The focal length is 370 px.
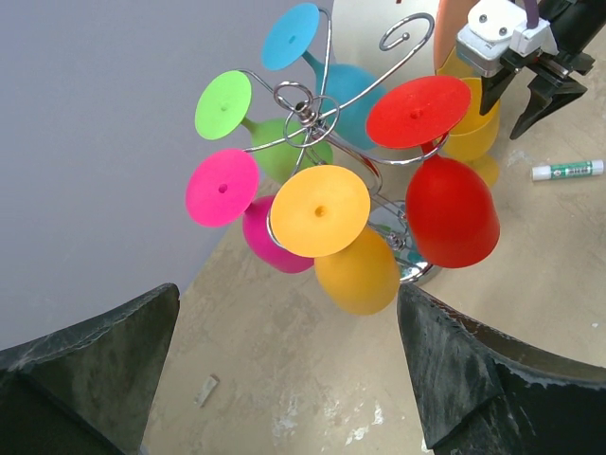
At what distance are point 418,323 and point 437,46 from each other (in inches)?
17.10

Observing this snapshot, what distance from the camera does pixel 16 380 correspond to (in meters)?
0.065

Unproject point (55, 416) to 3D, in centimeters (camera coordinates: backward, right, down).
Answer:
(-7.5, -5.2, 3.8)

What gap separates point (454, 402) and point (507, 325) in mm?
456

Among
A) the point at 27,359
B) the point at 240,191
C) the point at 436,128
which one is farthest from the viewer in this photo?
the point at 240,191

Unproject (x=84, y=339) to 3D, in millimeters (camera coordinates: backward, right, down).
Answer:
(-87, -53, 26)

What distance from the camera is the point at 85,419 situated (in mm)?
85

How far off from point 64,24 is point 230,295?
0.486 m

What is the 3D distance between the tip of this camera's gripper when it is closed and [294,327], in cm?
49.4

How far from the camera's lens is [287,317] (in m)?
0.635

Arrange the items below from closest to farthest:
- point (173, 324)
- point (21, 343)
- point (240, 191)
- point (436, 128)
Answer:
point (173, 324), point (436, 128), point (240, 191), point (21, 343)

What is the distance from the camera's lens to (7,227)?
20.09 inches

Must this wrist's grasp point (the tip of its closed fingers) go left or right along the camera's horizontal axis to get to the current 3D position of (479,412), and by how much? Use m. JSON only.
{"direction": "right", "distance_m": 0.046}

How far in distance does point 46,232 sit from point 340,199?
50.2 cm

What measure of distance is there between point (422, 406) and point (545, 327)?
0.439m

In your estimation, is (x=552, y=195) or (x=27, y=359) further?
(x=552, y=195)

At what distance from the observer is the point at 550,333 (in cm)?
45.6

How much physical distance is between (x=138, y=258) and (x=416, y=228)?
1.737 feet

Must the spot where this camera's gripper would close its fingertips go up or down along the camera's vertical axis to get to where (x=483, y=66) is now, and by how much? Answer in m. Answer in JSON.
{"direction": "up", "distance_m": 0.158}

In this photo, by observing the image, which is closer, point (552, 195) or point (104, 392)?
point (104, 392)

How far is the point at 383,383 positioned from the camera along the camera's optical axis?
0.524 meters

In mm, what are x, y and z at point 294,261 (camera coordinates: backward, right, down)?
(-424, -16, 35)

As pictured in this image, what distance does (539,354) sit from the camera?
0.263 ft

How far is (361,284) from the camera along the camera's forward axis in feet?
1.109

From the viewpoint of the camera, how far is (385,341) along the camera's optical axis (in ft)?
1.787

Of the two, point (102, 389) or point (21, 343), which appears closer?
point (102, 389)

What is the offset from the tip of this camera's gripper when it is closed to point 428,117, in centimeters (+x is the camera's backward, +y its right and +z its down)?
(-11.1, 9.3, -10.5)
